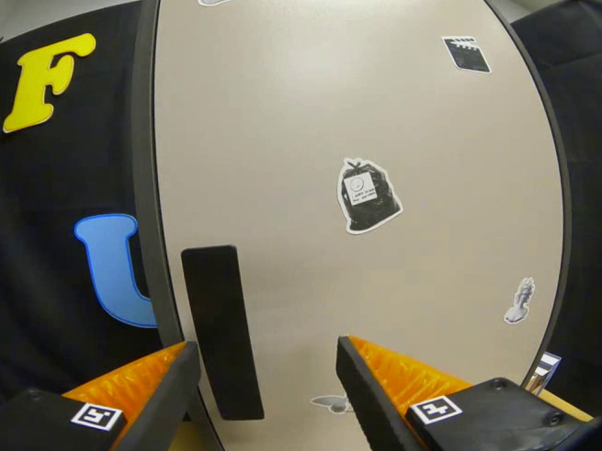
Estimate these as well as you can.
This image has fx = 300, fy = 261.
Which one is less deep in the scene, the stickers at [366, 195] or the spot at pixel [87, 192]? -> stickers at [366, 195]
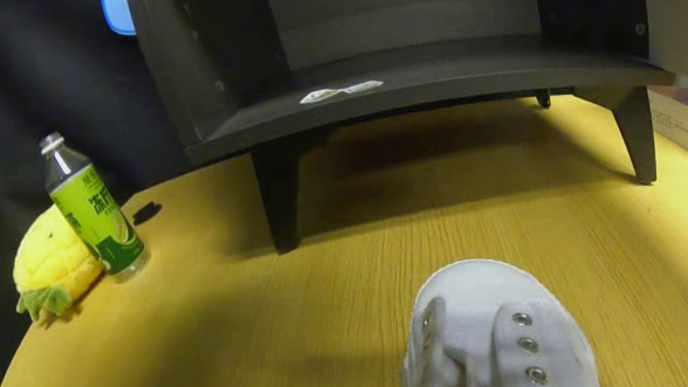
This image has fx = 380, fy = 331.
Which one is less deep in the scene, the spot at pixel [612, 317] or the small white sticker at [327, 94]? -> spot at pixel [612, 317]
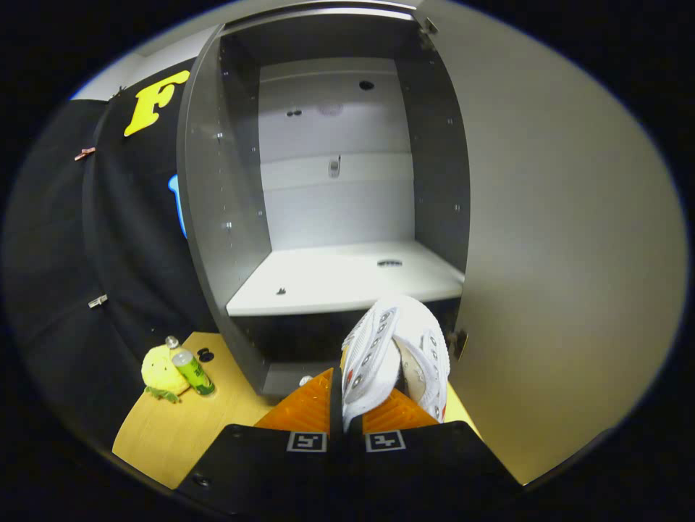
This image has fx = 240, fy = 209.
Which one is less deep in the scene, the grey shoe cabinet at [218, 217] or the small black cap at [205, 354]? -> grey shoe cabinet
